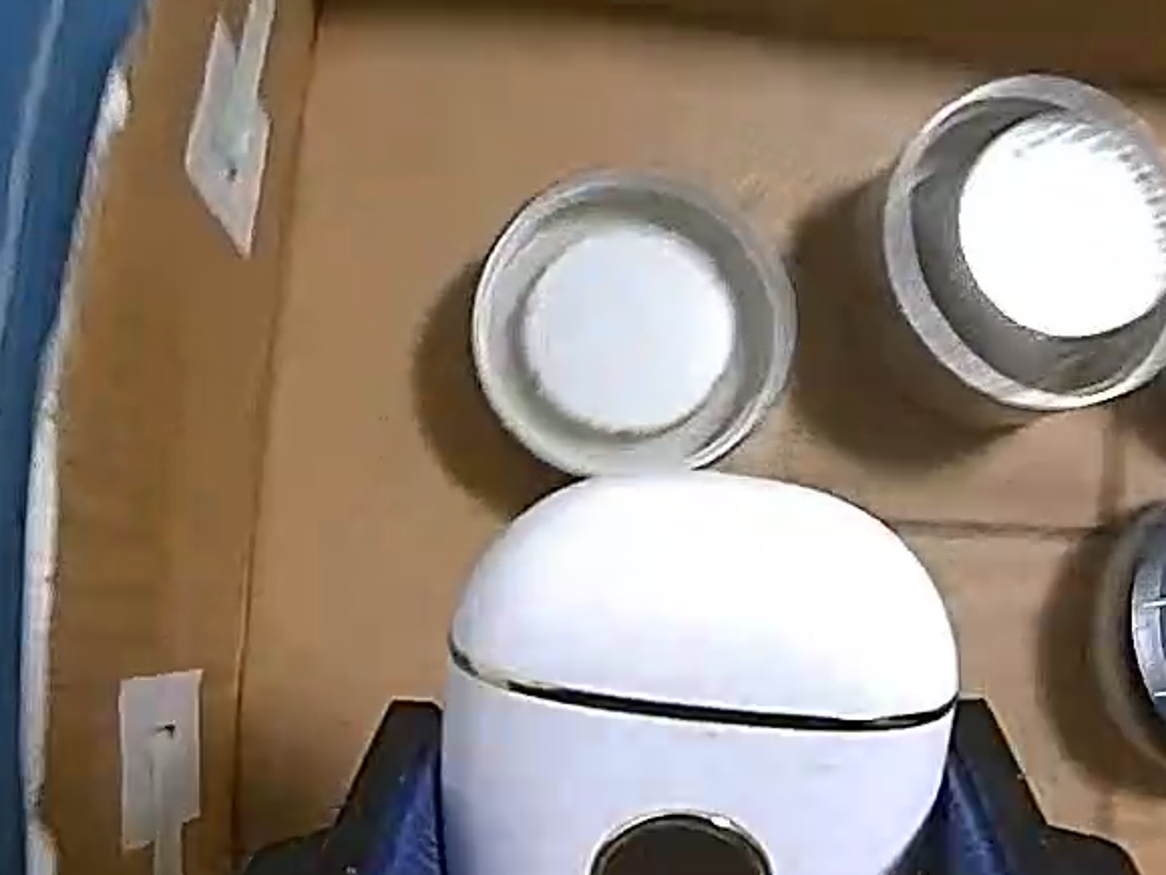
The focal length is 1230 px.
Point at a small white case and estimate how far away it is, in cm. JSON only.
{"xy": [704, 751], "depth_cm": 9.6}
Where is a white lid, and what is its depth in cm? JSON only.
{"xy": [634, 336], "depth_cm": 26.4}
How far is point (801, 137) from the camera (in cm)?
31.1
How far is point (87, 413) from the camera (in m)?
0.178
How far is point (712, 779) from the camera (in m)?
0.096
